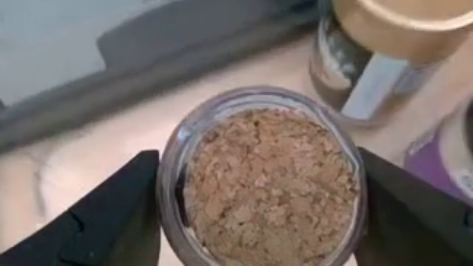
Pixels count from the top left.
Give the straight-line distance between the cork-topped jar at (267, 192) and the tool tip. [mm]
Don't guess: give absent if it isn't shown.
The cork-topped jar at (267, 192) sits 25 millimetres from the gripper's fingertips.
